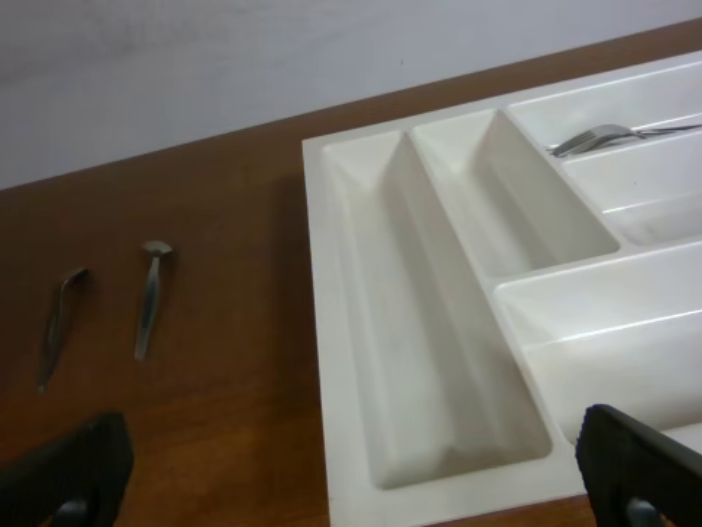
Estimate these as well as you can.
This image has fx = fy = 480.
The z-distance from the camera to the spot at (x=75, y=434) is 8.0 cm.
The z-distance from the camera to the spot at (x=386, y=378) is 29.0 cm.
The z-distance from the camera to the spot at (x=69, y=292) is 40.9 cm.
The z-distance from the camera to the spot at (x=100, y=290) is 40.2 cm.
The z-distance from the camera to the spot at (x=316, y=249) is 32.3 cm.
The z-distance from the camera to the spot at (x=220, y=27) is 54.9 cm.
